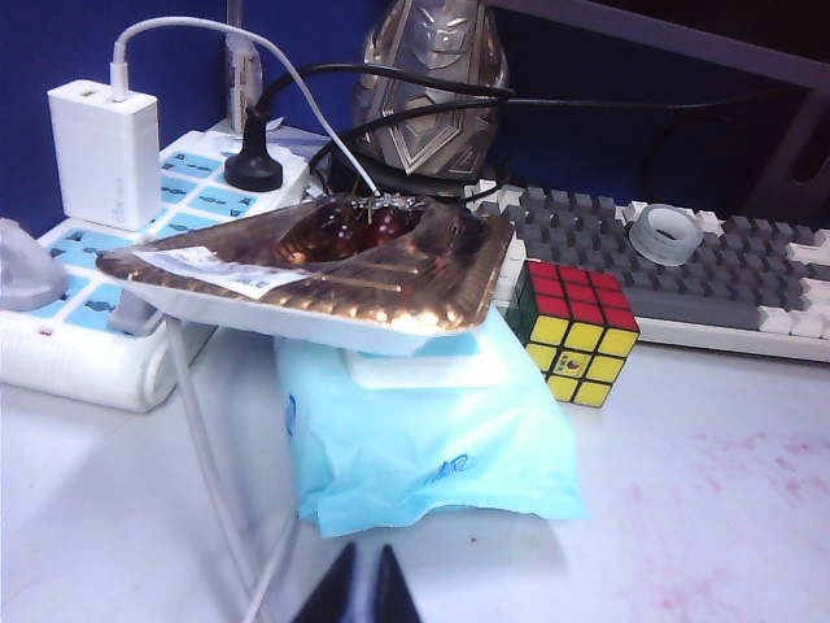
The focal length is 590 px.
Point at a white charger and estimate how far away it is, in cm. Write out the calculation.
Position in the image: (105, 148)
Edge pixels: (100, 83), (113, 224)
Span in the image = √((113 - 100)² + (224 - 83)²) = 142 px
Real span ≈ 7.4 cm
Distance = focal length · real span / span in the image = 590 · 7.4 / 142 = 30.7 cm
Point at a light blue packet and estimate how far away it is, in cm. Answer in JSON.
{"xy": [428, 443], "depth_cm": 22.9}
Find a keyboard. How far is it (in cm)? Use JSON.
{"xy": [700, 266], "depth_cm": 42.6}
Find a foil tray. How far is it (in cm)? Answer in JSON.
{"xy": [324, 266], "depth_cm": 23.7}
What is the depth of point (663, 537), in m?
0.275
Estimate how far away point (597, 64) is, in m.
0.521
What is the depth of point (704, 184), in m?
0.569
